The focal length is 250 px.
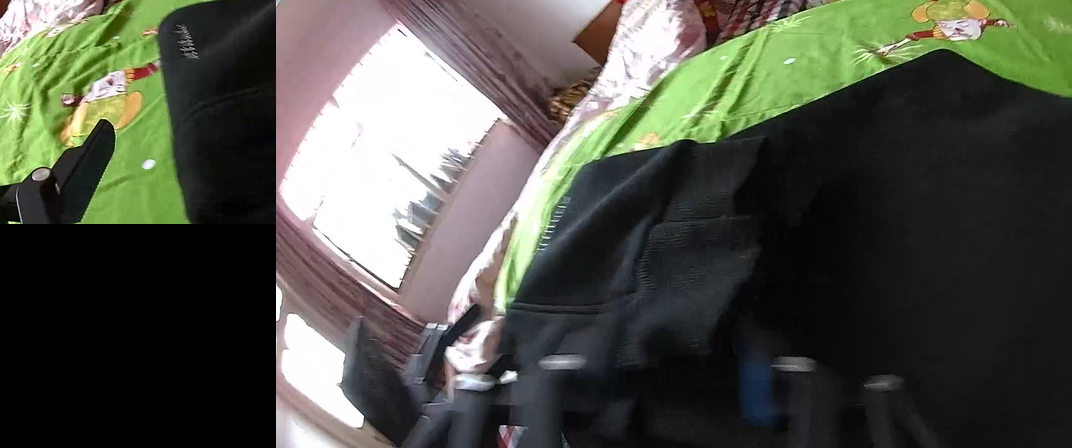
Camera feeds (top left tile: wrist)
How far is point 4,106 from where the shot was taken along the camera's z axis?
0.353 metres

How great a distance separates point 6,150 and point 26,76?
0.442 feet

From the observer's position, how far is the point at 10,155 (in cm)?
28.9

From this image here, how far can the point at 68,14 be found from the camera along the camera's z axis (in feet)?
3.264

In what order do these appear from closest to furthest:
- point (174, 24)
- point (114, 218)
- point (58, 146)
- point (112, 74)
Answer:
point (114, 218) < point (174, 24) < point (58, 146) < point (112, 74)

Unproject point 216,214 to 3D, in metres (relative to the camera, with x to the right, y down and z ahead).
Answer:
(0.038, 0.057, 0.126)

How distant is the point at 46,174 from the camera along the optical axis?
0.264ft

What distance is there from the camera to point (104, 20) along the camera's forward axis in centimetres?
47.0

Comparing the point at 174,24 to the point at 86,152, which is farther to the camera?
the point at 174,24

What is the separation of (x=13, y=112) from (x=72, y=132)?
0.411ft

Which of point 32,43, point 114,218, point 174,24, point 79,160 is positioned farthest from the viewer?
point 32,43

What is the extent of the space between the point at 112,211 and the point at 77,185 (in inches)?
4.53

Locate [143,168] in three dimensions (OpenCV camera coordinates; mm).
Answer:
(3, 46, 207)

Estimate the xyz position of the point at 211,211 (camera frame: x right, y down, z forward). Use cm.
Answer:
(3.5, 5.4, 12.5)

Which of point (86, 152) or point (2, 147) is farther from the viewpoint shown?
point (2, 147)

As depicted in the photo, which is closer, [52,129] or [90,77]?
[52,129]

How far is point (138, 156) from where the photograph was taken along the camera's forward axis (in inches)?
8.55

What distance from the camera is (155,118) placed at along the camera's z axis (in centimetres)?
24.0

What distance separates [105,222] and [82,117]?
131 millimetres

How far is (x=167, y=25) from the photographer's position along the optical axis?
221 millimetres

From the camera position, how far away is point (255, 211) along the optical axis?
0.410ft

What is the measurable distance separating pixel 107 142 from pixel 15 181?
211mm

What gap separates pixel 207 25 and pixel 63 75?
0.763ft
